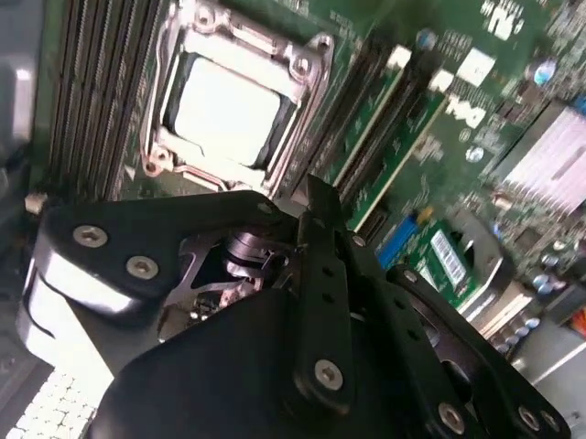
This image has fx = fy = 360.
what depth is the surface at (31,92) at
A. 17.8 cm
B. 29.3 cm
A

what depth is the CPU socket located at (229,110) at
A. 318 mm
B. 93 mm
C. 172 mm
C

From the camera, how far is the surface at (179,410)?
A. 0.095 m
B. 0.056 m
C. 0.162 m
B

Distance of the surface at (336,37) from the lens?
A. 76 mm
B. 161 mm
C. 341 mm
B

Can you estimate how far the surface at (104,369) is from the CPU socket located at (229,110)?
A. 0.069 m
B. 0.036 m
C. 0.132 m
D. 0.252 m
C

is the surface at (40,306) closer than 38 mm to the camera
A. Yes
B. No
B

